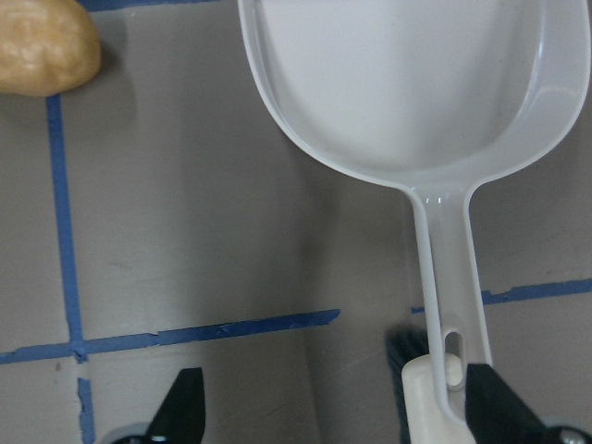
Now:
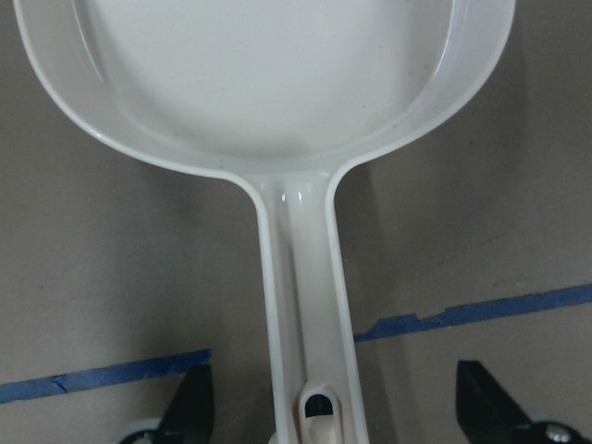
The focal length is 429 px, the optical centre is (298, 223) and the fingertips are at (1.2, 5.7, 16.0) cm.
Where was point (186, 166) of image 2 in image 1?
[362, 174]
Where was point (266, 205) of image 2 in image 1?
[423, 207]
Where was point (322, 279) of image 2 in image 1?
[458, 259]
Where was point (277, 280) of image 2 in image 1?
[430, 258]
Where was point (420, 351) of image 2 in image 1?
[492, 318]
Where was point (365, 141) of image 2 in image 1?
[469, 162]
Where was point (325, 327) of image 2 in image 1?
[458, 290]
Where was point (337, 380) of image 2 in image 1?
[463, 325]
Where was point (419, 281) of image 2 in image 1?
[494, 267]
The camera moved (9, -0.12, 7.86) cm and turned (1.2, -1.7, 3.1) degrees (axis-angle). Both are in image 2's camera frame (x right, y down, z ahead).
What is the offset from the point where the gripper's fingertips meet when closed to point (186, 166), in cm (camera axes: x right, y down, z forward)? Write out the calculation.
In image 1: (362, 174)
Lens distortion: small
Without the rotation = (362, 174) rotated by (-1.2, 1.7, -3.1) degrees = (372, 179)
Disparity in x = 372 − 186 = 186 px
Pixels from centre = 372 − 298 = 74 px
Depth = (focal length × move right − pixels from centre × move ahead) ÷ disparity = (429 × 9 − 74 × 7.86) ÷ 186 = (3861 − 581.64) ÷ 186 = 3279.36 ÷ 186 = 17.6 cm
Right of the camera = (x − centre x) × depth ÷ focal length = (186 − 298) × 17.6 ÷ 429 = -4.6 cm
Down from the camera = (y − centre y) × depth ÷ focal length = (166 − 223) × 17.6 ÷ 429 = -2.3 cm
From the fingertips = (right, down, depth) − fingertips = (-4.6, -2.3, 17.6) − (1.2, 5.7, 16.0) = (-5.8, -8.0, 1.6) cm
Would the fingertips close on that exact spot? no
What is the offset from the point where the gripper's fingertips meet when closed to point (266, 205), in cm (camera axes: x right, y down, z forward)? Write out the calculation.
In image 1: (423, 207)
Lens distortion: small
Without the rotation = (423, 207) rotated by (-1.2, 1.7, -3.1) degrees = (436, 209)
Disparity in x = 436 − 266 = 170 px
Pixels from centre = 436 − 298 = 138 px
Depth = (focal length × move right − pixels from centre × move ahead) ÷ disparity = (429 × 9 − 138 × 7.86) ÷ 170 = (3861 − 1084.68) ÷ 170 = 2776.32 ÷ 170 = 16.3 cm
Right of the camera = (x − centre x) × depth ÷ focal length = (266 − 298) × 16.3 ÷ 429 = -1.2 cm
Down from the camera = (y − centre y) × depth ÷ focal length = (205 − 223) × 16.3 ÷ 429 = -0.7 cm
From the fingertips = (right, down, depth) − fingertips = (-1.2, -0.7, 16.3) − (1.2, 5.7, 16.0) = (-2.4, -6.4, 0.3) cm
Would the fingertips close on that exact spot? no
